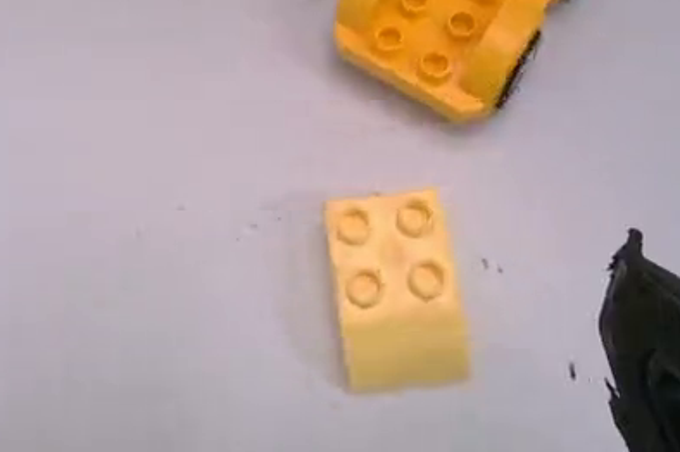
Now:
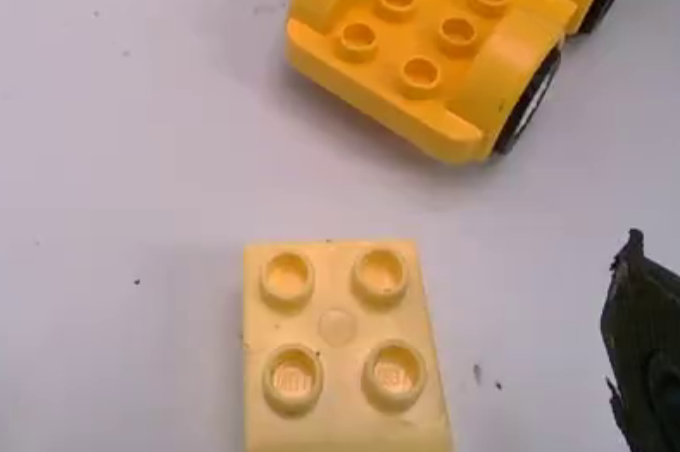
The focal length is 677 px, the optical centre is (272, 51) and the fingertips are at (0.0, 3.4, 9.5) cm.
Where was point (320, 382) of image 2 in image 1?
[382, 287]
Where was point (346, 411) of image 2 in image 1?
[400, 302]
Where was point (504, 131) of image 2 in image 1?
[502, 95]
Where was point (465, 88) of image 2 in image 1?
[469, 74]
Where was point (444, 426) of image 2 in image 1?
[461, 306]
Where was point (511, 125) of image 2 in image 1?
[507, 90]
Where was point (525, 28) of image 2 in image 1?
[513, 21]
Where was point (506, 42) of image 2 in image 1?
[499, 33]
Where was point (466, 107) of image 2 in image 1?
[471, 86]
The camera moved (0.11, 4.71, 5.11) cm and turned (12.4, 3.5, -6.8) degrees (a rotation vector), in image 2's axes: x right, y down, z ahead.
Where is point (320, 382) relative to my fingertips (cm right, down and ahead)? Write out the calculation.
Match in image 1: (382, 287)
Lens distortion: small
With the camera's turn undone = (382, 287) rotated by (-12.4, -3.5, 6.8) degrees = (309, 476)
Disparity in y = 476 - 382 = 94 px
Pixels from centre = 476 - 51 = 425 px
Depth = (focal length × move down - pixels from centre × move ahead) / disparity = (677 × 4.71 - 425 × 5.11) / 94 = (3188.67 - 2171.75) / 94 = 1016.92 / 94 = 10.8 cm
Right of the camera = (x - centre x) × depth / focal length = (320 - 272) × 10.8 / 677 = 0.8 cm
Down from the camera = (y - centre y) × depth / focal length = (382 - 51) × 10.8 / 677 = 5.3 cm
From the fingertips = (right, down, depth) - fingertips = (0.8, 5.3, 10.8) - (0.0, 3.4, 9.5) = (0.8, 1.9, 1.3) cm
Between the fingers? no
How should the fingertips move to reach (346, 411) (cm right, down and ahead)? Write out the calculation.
Match in image 1: (400, 302)
Lens distortion: small
With the camera's turn undone = (400, 302) rotated by (-12.4, -3.5, 6.8) degrees = (327, 496)
Disparity in y = 496 - 411 = 85 px
Pixels from centre = 496 - 51 = 445 px
Depth = (focal length × move down - pixels from centre × move ahead) / disparity = (677 × 4.71 - 445 × 5.11) / 85 = (3188.67 - 2273.95) / 85 = 914.72 / 85 = 10.8 cm
Right of the camera = (x - centre x) × depth / focal length = (346 - 272) × 10.8 / 677 = 1.2 cm
Down from the camera = (y - centre y) × depth / focal length = (411 - 51) × 10.8 / 677 = 5.7 cm
From the fingertips = (right, down, depth) - fingertips = (1.2, 5.7, 10.8) - (0.0, 3.4, 9.5) = (1.2, 2.3, 1.3) cm
Between the fingers? no
